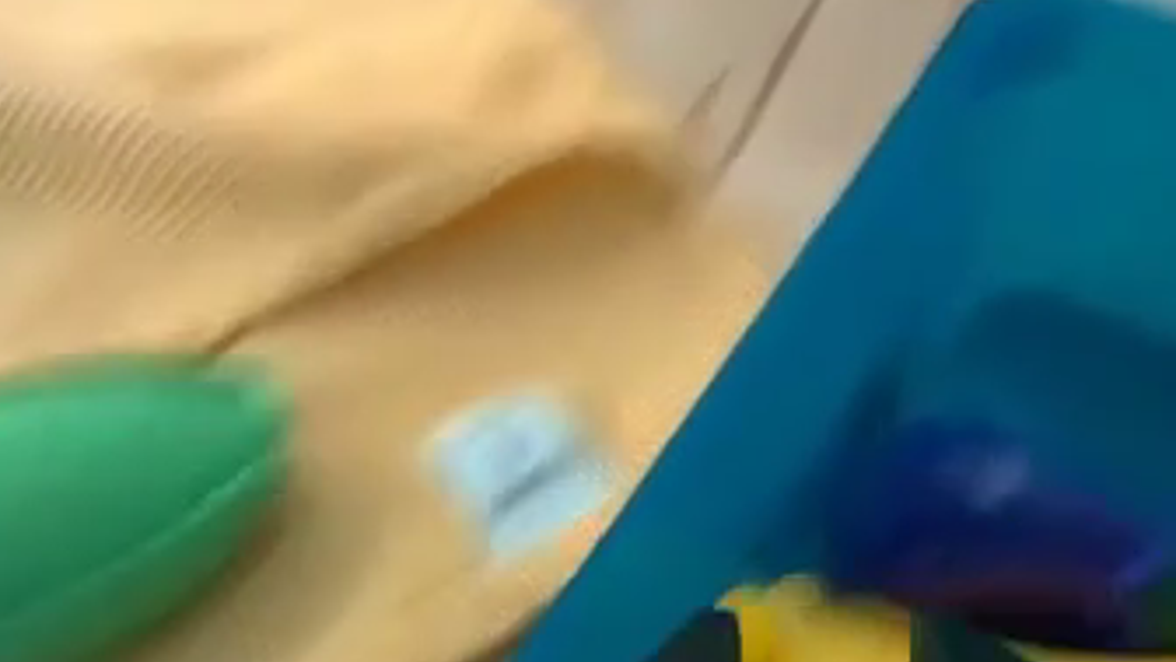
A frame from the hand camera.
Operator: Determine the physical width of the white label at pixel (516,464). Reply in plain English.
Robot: The white label at pixel (516,464) has a width of 1.0 in.
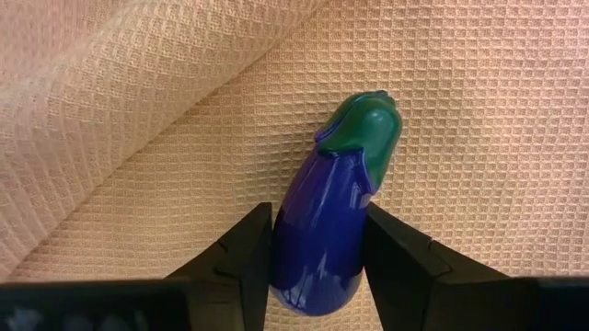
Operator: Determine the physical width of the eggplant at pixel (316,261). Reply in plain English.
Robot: The eggplant at pixel (316,261) has a width of 0.9 in.
